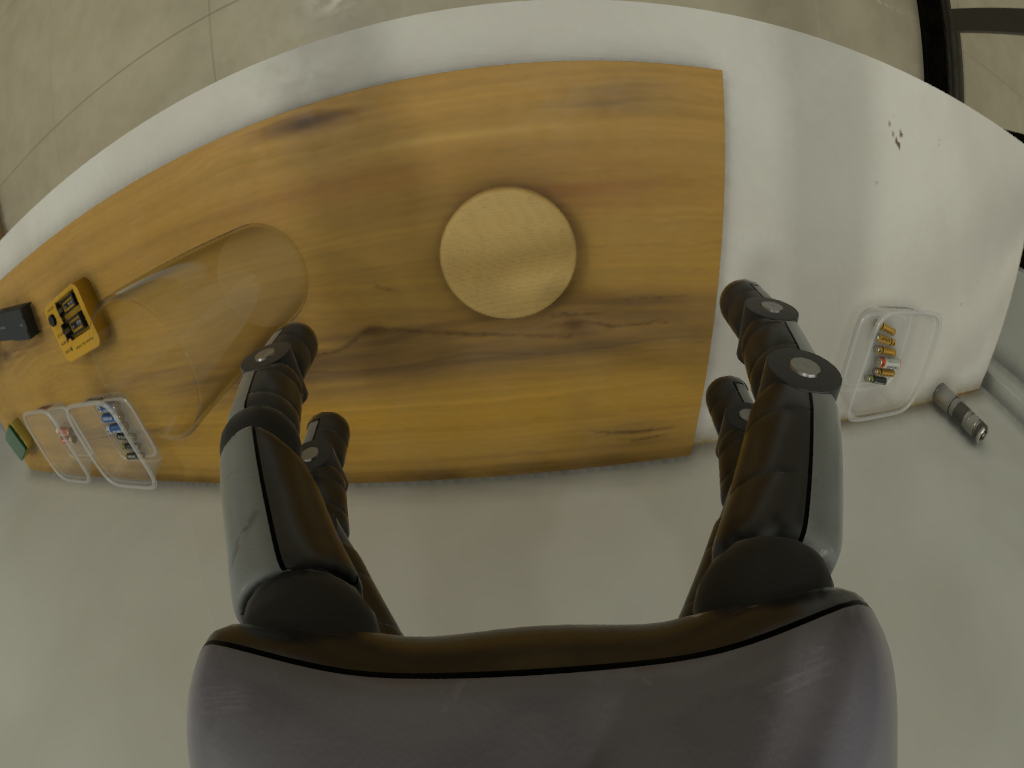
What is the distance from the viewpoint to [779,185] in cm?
29.5

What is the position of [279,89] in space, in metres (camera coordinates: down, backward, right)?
(-0.241, -0.247, -0.190)

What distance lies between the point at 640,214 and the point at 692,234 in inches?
1.92

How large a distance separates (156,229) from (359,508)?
359 mm

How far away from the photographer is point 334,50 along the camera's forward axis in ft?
0.77

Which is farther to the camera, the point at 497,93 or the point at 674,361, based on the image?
the point at 674,361

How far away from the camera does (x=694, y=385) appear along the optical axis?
38.5cm

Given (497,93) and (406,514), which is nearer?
(497,93)

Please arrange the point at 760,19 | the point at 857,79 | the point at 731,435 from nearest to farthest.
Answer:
the point at 731,435 → the point at 857,79 → the point at 760,19

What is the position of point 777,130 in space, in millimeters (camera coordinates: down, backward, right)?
(-220, -268, 231)

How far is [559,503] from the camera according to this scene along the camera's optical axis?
40.4 centimetres

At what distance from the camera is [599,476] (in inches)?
16.87

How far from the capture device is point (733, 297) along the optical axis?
11.4 centimetres

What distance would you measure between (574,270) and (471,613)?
0.956 ft

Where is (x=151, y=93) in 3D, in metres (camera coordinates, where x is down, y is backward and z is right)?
(-0.615, -0.498, -0.763)

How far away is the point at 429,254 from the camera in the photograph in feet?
1.04

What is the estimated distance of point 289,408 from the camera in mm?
88

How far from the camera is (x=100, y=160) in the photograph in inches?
9.65

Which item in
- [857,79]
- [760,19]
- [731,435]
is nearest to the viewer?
[731,435]

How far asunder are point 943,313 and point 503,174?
605 mm

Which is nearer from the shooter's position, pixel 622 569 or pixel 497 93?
pixel 497 93

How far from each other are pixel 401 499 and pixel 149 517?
15.05 inches

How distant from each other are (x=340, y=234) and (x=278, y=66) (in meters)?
0.16
